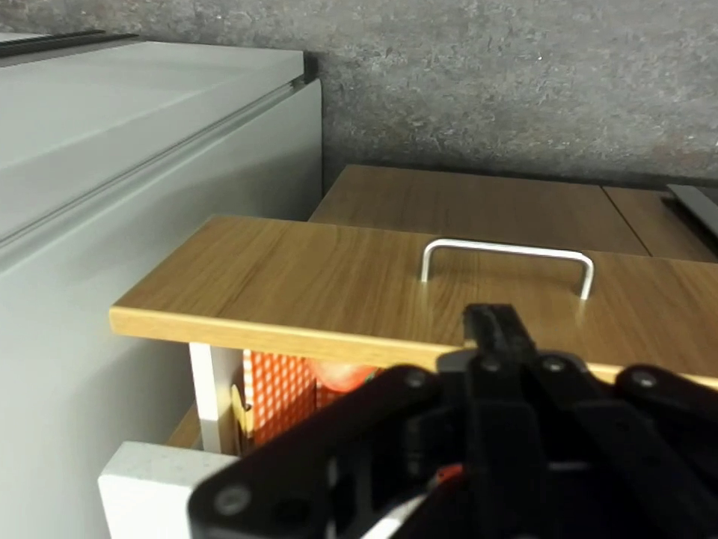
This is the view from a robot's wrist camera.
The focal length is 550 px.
Q1. Report the point-to-point distance between the spot at (72, 403) and the point at (40, 329).
A1. About 2.8 in.

Q2. Where along the depth axis is the point at (40, 329), counting from the camera?
A2. About 15.3 in.

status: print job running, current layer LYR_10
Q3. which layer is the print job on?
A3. The print job is on layer LYR_10.

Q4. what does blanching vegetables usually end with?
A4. a plunge into ice water

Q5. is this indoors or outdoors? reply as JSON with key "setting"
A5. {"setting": "indoors"}

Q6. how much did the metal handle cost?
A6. can't tell from the photo

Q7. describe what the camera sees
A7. A black gripper is in front of an open wood-fronted drawer with a metal handle, with an orange-and-white checkered item and a round red object inside and a pale cabinet-like unit to the left.

